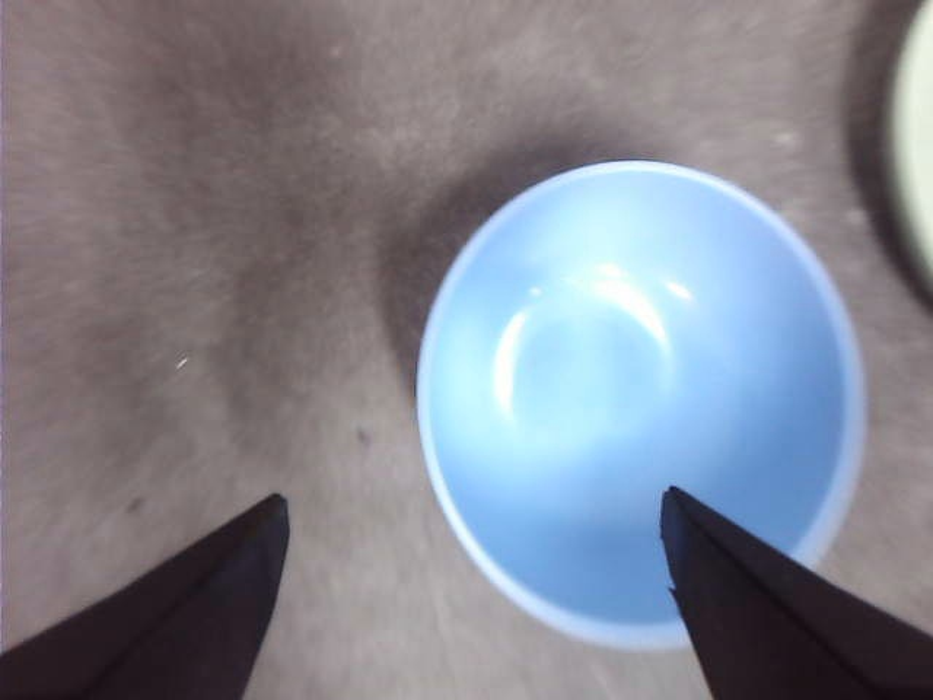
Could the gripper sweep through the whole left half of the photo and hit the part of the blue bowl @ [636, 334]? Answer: No.
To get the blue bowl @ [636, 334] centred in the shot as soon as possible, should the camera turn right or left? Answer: Right.
